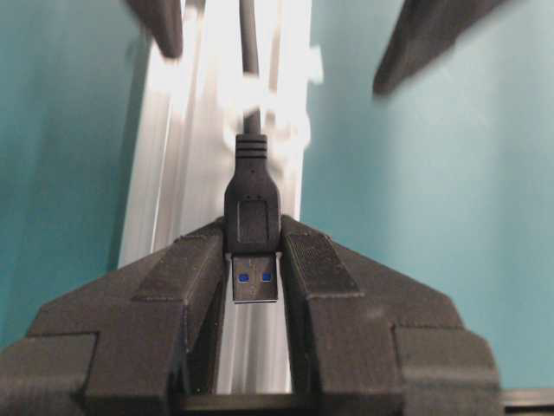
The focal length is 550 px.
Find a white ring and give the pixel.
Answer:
(264, 98)

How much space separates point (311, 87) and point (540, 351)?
14.0 cm

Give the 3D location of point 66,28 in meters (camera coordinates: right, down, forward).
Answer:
(-0.086, -0.077, 0.237)

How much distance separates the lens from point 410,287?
0.300ft

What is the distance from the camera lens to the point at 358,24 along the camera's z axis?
0.816 ft

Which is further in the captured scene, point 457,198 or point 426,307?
point 457,198

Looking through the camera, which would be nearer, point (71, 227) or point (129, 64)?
point (71, 227)

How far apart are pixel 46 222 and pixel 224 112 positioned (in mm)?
81

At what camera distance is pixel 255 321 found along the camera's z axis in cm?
19.4

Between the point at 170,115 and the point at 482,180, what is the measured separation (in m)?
0.132

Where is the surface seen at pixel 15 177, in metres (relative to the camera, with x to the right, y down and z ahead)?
(-0.099, -0.011, 0.217)

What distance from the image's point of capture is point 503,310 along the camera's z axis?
216 mm

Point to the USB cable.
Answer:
[253,204]

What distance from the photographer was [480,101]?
0.797ft

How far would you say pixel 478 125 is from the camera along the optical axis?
0.239 meters

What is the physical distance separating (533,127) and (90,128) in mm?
190

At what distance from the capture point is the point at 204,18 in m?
0.222

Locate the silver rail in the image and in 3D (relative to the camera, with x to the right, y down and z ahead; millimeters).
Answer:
[165,200], at (-37, -2, 200)

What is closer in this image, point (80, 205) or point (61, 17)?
point (80, 205)

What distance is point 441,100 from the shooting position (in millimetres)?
241
